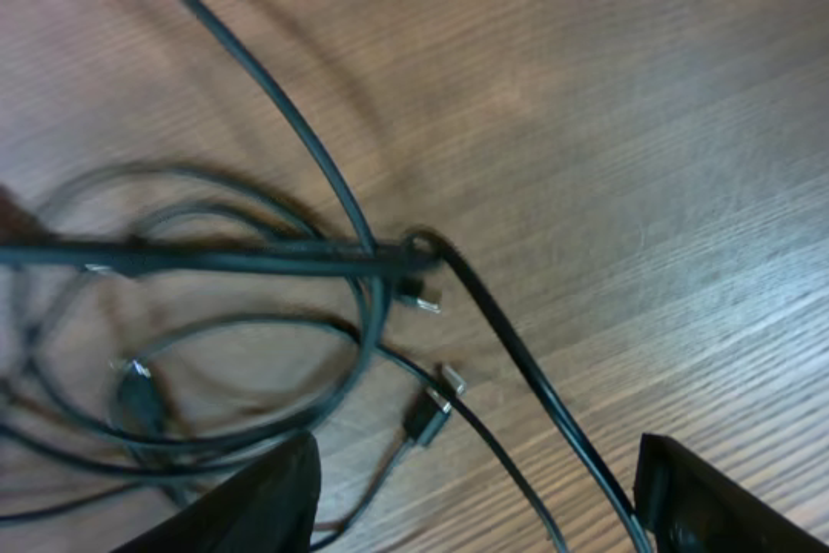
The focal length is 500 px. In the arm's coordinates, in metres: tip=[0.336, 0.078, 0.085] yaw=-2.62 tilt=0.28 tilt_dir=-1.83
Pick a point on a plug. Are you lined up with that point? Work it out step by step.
Plug: pixel (427, 415)
Going straight down, the gripper lands at: (435, 312)
Error right in the picture ≈ -0.004 m
Error up in the picture ≈ -0.041 m
Picture right, in the arm's axes = (cos(yaw), sin(yaw)) = (cos(-2.62), sin(-2.62)) = (-0.867, -0.498)
Picture up, in the arm's axes = (-sin(yaw), cos(yaw)) = (0.498, -0.867)
Move = error right * picture right + error up * picture up = -0.004 * (-0.867, -0.498) + (-0.041) * (0.498, -0.867) = (-0.017, 0.038) m
New position = tip + move = (0.336, 0.078) + (-0.017, 0.038) = (0.319, 0.116) m
Distance to move = sqrt((-0.017)^2 + 0.038^2) = 0.042 m
Lined up (within 0.02 m)? 0.042 >= 0.02, so no
